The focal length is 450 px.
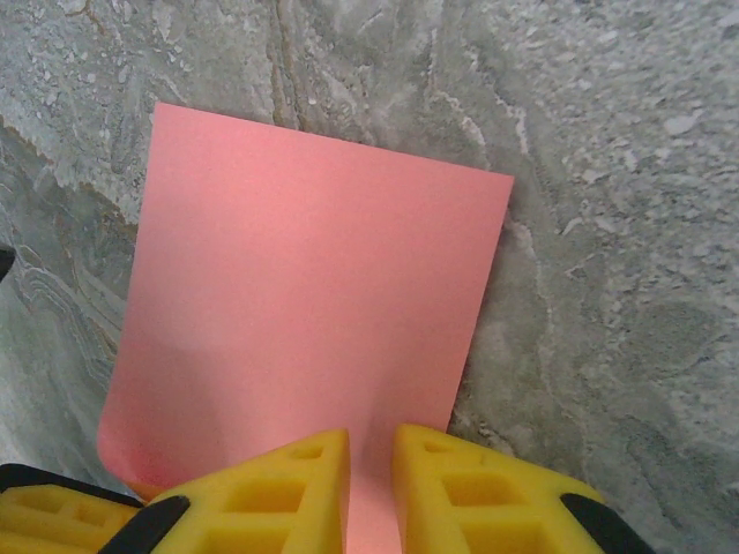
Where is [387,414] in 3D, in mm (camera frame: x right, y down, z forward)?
(3, 29, 95)

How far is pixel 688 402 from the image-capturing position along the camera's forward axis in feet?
0.229

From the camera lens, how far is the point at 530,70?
7.7 cm

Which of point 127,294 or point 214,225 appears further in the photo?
point 127,294

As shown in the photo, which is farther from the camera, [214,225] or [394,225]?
[214,225]

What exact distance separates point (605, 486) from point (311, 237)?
0.073 meters

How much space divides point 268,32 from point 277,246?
49 mm

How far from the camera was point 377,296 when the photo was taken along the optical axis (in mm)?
93

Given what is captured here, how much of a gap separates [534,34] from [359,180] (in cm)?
4.1

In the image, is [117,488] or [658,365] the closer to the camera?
[658,365]

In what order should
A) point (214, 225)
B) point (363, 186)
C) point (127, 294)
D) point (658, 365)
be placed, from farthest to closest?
point (127, 294), point (214, 225), point (363, 186), point (658, 365)

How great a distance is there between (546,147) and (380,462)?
0.071 metres

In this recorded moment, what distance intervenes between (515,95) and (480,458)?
6.3cm

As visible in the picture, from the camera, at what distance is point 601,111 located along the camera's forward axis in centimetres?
7.3

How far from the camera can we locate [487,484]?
0.234 feet

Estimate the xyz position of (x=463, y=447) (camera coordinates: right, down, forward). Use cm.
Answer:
(1.6, 3.0, 7.9)

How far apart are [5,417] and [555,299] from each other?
21.0cm

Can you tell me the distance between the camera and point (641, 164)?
70mm

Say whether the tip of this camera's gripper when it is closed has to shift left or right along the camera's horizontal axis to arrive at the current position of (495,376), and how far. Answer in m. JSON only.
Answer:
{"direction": "right", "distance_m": 0.022}

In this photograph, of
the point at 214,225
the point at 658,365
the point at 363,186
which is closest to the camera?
the point at 658,365

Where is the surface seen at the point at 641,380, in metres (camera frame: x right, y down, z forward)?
(0.044, 0.017, 0.073)

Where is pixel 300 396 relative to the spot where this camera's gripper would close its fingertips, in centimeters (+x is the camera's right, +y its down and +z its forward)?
(-1.8, -0.8, 1.2)

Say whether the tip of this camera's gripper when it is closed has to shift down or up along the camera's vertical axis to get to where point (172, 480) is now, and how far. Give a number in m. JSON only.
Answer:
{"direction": "down", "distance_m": 0.024}

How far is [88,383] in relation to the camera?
0.148m

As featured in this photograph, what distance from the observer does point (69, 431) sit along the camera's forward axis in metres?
0.156

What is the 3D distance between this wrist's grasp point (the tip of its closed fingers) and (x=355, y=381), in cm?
1.4

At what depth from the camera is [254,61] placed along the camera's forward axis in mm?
105
